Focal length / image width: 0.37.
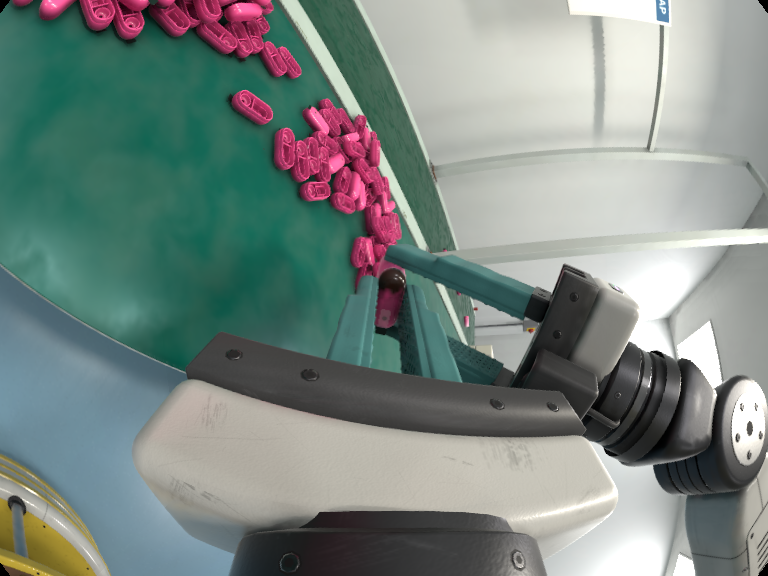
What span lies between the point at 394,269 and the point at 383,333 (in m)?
0.04

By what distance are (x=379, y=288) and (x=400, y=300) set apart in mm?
15

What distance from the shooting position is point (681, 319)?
1.50 meters

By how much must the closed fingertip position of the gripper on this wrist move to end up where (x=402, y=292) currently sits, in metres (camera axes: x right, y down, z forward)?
(0.009, -0.003, -0.009)

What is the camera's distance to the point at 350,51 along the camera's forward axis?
0.37 m

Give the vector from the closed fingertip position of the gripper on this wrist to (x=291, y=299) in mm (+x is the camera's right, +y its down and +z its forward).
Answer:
(-81, 4, 47)

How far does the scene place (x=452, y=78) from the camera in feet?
2.28

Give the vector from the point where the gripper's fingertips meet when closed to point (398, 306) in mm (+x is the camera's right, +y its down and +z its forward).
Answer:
(6, 6, -6)

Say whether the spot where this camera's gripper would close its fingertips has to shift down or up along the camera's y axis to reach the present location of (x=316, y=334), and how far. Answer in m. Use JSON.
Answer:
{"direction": "down", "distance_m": 0.038}

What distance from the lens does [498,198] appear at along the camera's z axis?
1105mm

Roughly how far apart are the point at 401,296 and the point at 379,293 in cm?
1.4

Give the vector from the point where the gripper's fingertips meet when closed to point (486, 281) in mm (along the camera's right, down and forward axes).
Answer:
(54, -10, -34)

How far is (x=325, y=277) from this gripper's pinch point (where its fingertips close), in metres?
0.12

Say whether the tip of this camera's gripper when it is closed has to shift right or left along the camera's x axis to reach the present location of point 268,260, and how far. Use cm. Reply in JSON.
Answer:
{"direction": "left", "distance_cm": 9.3}

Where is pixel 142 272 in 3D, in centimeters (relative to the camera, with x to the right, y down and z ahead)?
(-13.0, -0.8, 11.4)

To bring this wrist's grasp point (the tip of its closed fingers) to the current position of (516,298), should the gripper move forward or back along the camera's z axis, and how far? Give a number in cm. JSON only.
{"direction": "back", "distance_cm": 4.3}

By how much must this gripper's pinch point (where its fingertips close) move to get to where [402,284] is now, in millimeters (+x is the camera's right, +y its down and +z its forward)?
(9, -8, -12)

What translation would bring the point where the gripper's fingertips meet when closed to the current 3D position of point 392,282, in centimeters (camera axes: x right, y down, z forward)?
(0.2, -0.9, -1.3)

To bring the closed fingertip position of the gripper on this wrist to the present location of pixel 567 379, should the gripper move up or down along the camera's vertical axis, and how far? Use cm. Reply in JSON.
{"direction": "down", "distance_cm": 3.4}

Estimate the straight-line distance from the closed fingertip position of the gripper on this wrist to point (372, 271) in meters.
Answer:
0.17
